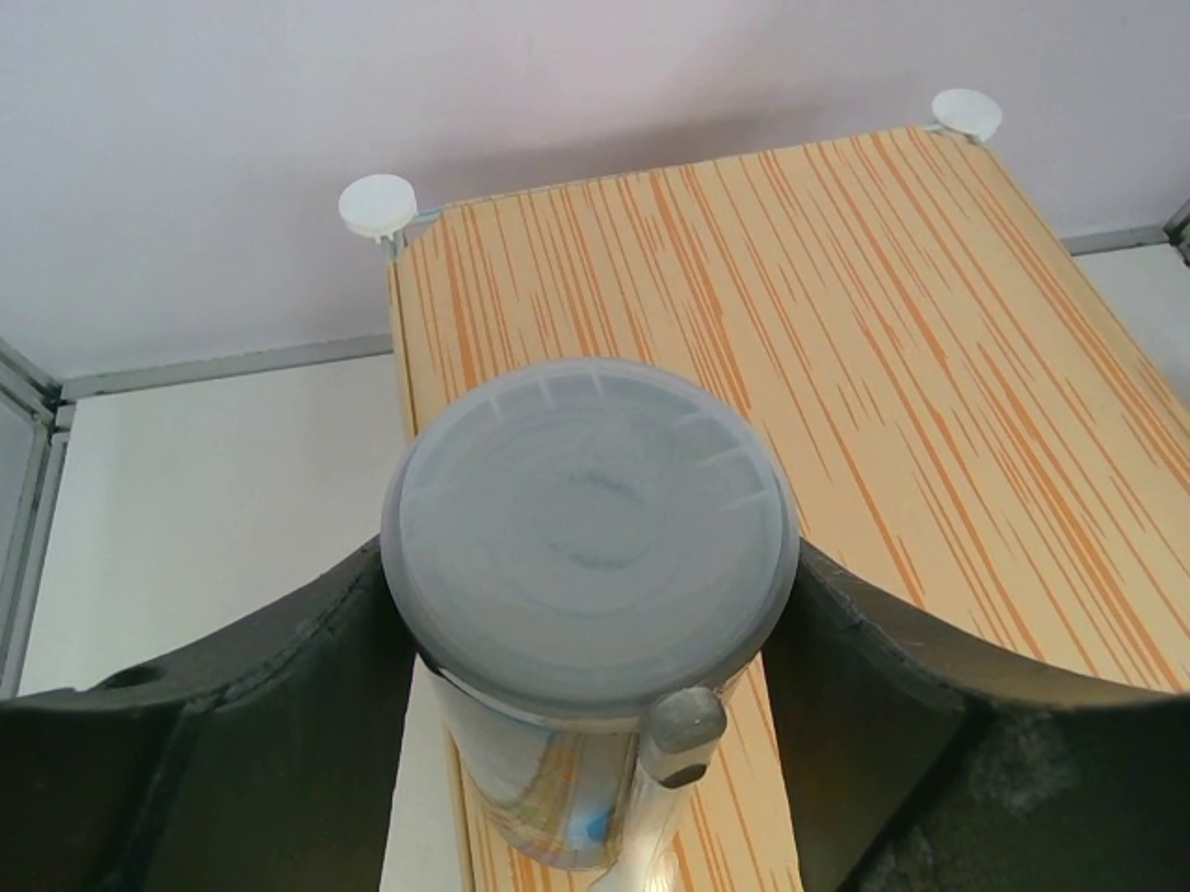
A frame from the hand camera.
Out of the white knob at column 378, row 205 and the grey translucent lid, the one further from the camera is the white knob.
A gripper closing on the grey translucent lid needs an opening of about 2.5 inches.
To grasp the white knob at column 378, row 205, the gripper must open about 1.3 inches.
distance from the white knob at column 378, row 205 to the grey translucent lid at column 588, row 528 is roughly 10.9 inches
